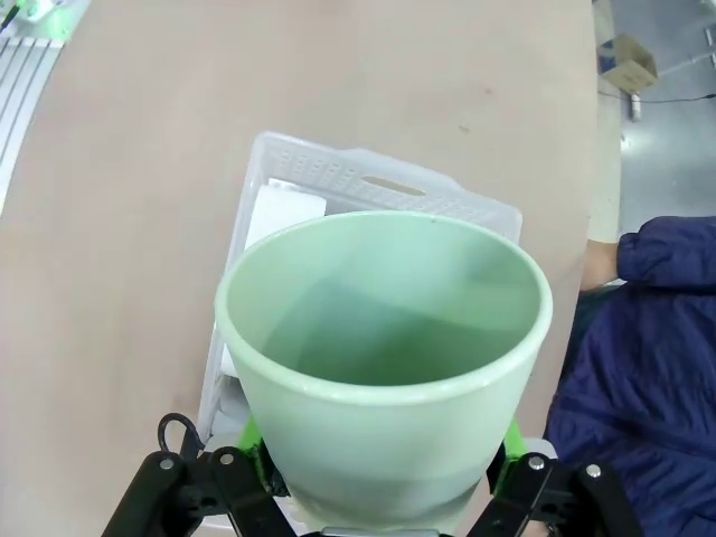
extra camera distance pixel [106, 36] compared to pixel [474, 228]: 8.1 in
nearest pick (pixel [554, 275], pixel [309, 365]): pixel [309, 365]
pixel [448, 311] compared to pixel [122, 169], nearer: pixel [448, 311]
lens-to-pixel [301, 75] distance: 13.1 in
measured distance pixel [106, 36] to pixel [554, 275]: 20.0 in
